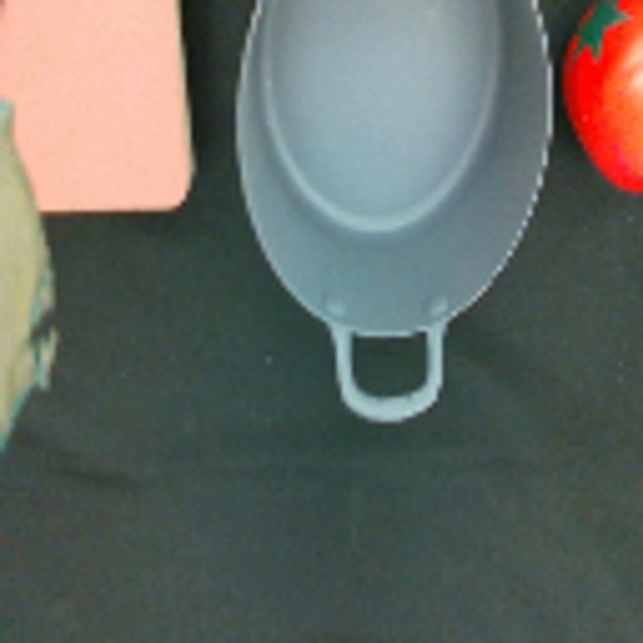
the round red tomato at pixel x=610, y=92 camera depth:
9.7 inches
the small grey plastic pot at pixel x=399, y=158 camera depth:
11.7 inches
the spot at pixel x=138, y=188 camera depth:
10.3 inches
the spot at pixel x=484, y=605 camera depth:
15.9 inches
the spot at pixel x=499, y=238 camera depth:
10.2 inches
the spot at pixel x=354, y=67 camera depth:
11.2 inches
